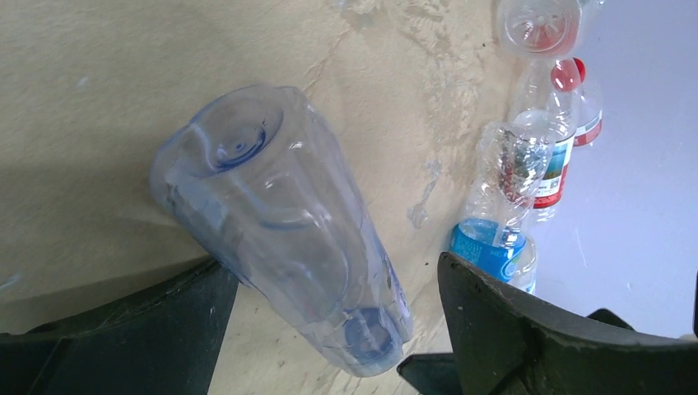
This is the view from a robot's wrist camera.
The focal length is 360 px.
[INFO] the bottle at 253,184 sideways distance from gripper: 2.6cm to the left
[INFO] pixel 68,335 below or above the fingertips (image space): below
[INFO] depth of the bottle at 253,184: 11.8cm
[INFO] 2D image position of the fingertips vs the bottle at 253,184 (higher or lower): lower
